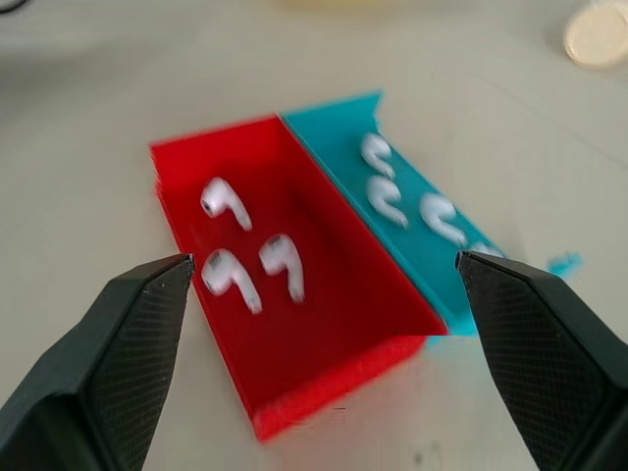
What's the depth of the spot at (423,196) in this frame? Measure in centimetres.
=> 23.8 centimetres
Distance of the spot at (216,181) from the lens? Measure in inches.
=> 8.5 inches
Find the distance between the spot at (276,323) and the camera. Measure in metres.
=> 0.180 metres
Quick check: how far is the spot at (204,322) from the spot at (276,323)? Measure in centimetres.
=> 3.3 centimetres
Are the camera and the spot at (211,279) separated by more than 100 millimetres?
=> yes
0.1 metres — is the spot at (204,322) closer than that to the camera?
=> no
